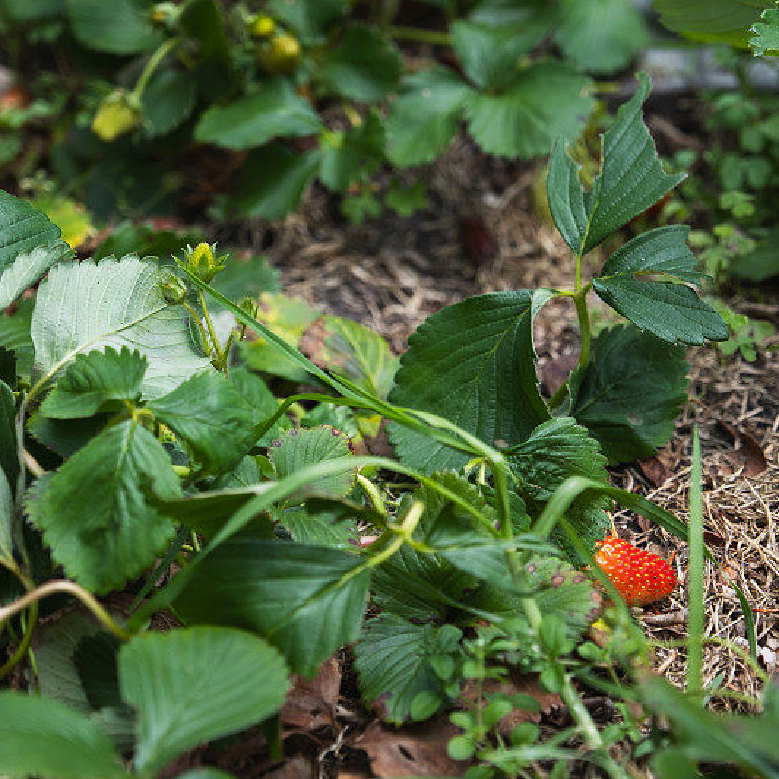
<question>Measure the width of the blade of grass @ (694, 570) from the image. Tell me briefly.</question>
<answer>roughly 0.4 cm</answer>
<question>What's the distance between the strawberry leaf @ (281, 597) and the ripe red strawberry @ (635, 572)? Tell me briefly.</question>
<answer>Close to 11.7 cm.</answer>
